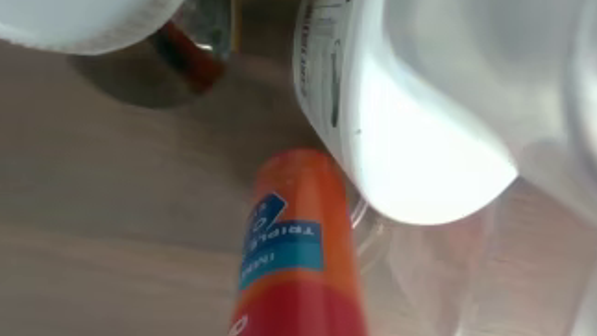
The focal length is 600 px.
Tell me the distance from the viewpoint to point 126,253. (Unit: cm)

19.0 centimeters or so.

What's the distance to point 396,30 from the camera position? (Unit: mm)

It's 78 millimeters away.

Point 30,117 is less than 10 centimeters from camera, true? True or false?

false

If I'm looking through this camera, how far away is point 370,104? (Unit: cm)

8.3 centimeters or so.

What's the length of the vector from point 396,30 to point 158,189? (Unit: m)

It's about 0.124 meters.

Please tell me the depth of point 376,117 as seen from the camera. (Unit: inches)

Approximately 3.3 inches.

